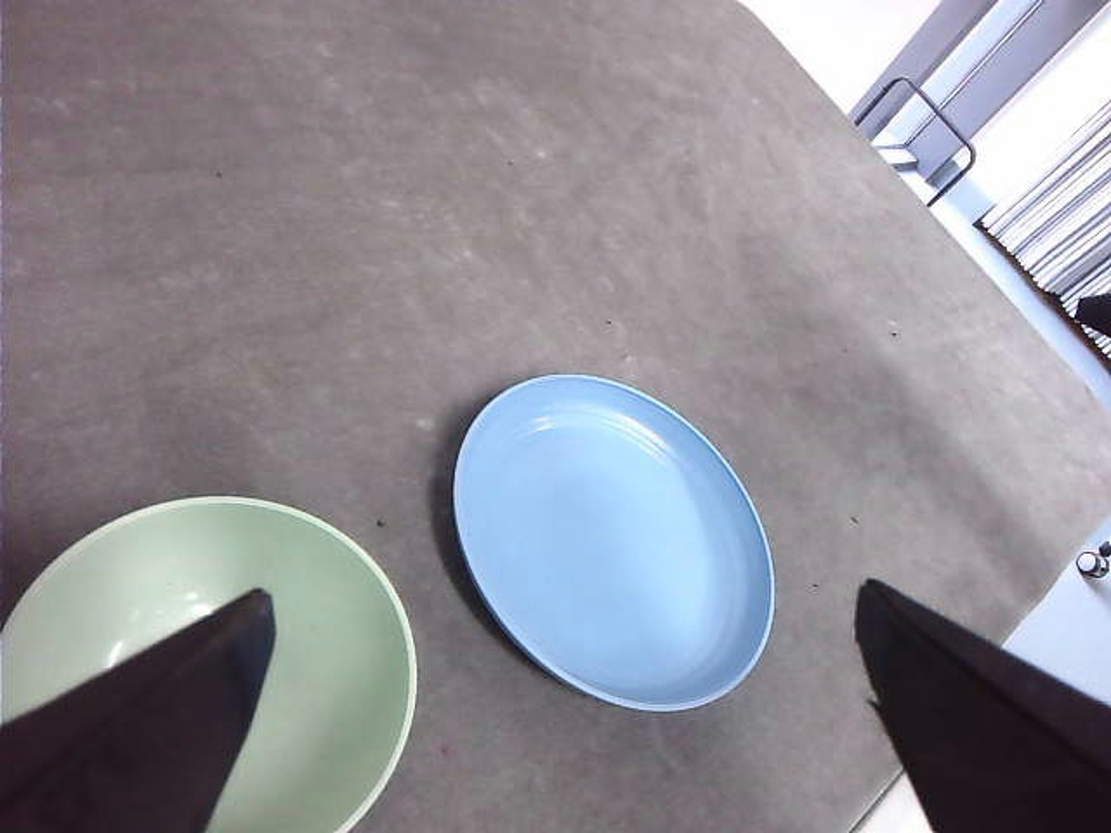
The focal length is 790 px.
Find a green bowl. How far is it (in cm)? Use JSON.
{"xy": [164, 564], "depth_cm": 31.1}
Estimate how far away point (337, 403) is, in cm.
42.2
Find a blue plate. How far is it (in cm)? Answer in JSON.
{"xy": [611, 533], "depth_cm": 45.3}
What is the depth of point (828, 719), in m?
0.458
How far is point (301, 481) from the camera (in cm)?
38.8
